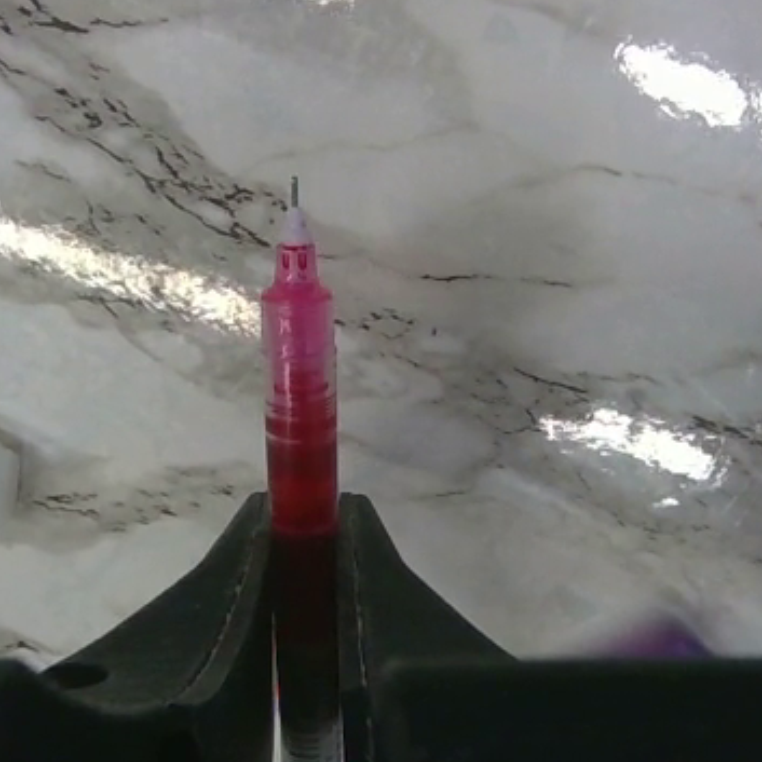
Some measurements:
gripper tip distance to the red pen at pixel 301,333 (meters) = 0.04
